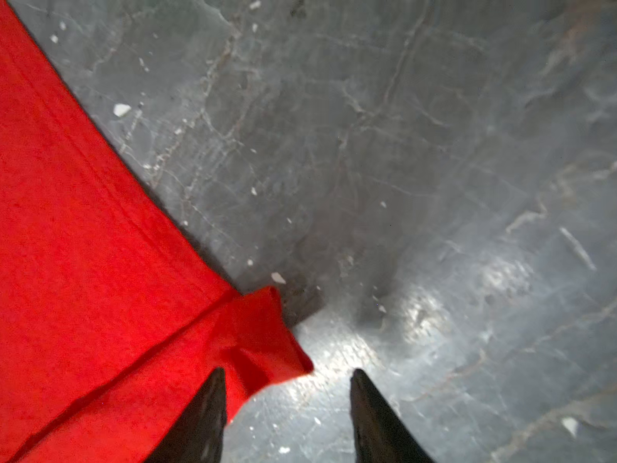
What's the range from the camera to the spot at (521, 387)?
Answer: The spot at (521, 387) sits about 10.9 cm away.
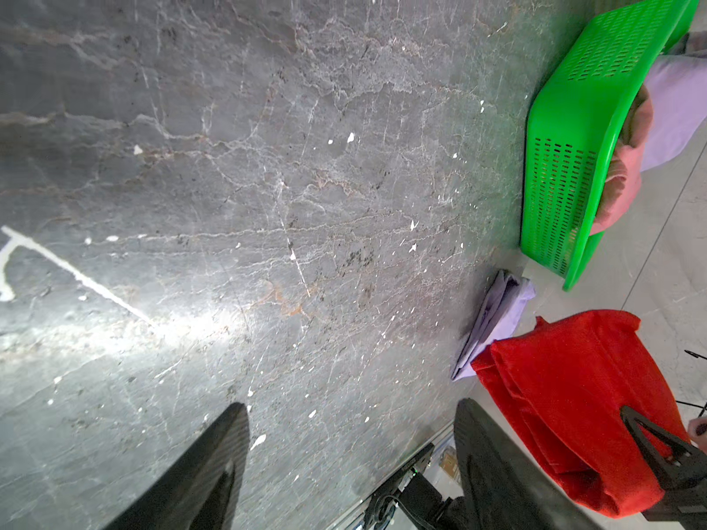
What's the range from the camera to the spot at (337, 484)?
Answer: The spot at (337, 484) sits about 36.3 cm away.
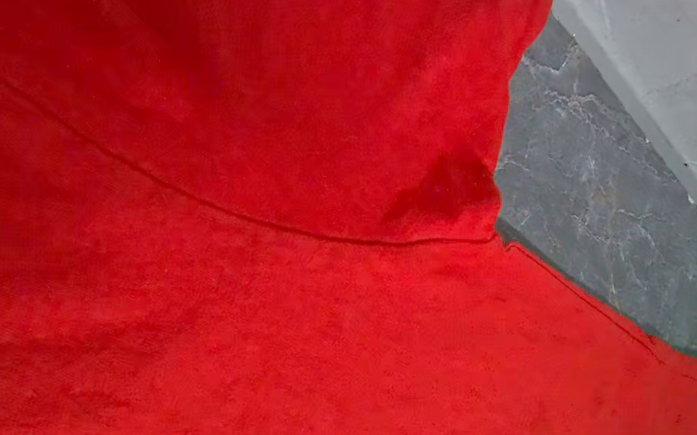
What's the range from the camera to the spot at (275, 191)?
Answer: The spot at (275, 191) sits about 16.2 cm away.
